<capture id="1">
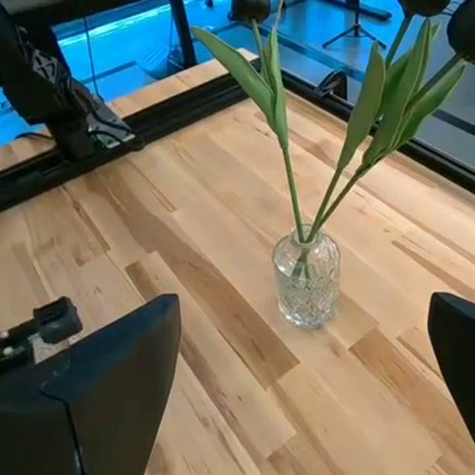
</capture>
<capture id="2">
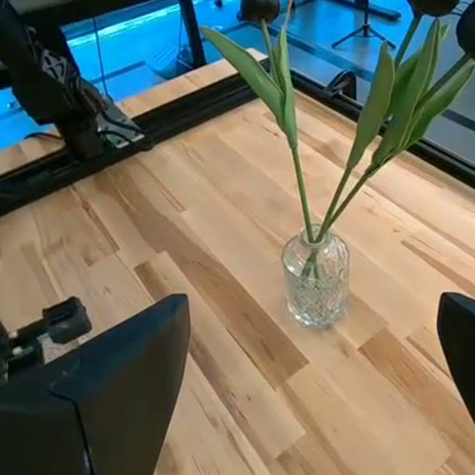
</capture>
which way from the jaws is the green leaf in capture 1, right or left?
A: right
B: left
A

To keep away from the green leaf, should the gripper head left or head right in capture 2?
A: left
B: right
A

